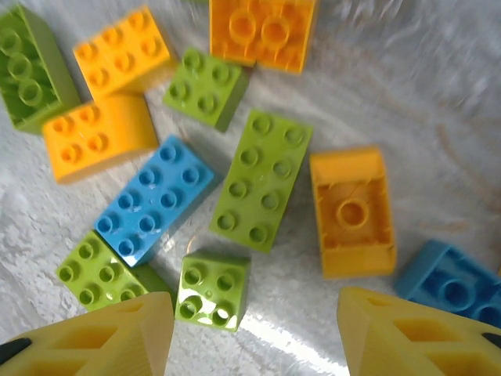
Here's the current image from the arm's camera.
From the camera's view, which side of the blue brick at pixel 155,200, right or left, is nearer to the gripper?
right
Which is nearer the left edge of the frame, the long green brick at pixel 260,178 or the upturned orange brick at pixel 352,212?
the long green brick
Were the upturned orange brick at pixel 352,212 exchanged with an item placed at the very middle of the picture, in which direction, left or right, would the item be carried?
right
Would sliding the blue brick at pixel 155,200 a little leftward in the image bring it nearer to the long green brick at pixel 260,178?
no
